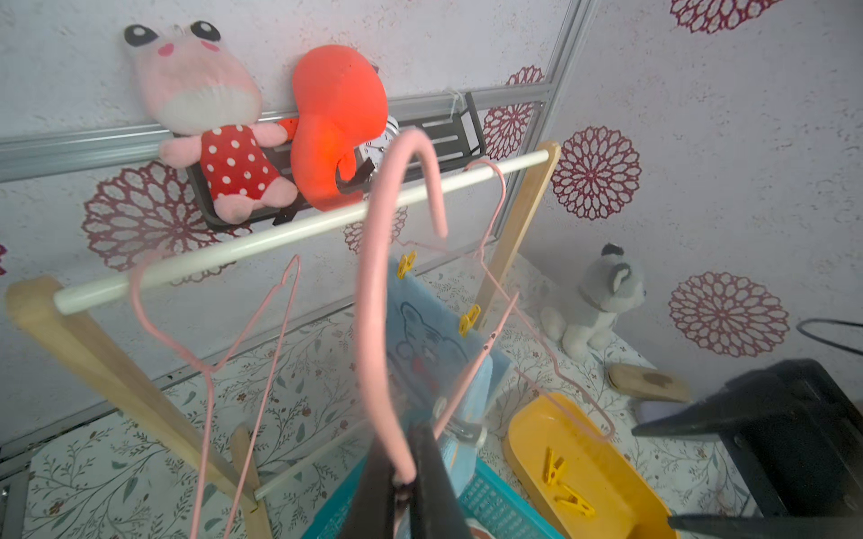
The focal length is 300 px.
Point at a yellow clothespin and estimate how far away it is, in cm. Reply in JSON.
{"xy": [469, 319], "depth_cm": 40.5}
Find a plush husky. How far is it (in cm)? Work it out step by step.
Position in the image: (580, 320)
Edge pixels: (561, 341), (637, 264)
Span in pixels = √((637 − 561)² + (341 − 264)²) = 108 px
Physical span ≈ 22.2 cm
Distance = focal length × physical span ÷ span in pixels = 300 × 22.2 ÷ 108 = 61.7 cm
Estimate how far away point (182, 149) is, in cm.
31.6
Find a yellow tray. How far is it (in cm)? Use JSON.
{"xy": [600, 476], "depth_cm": 52.8}
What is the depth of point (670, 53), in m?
0.554
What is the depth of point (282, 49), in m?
0.398
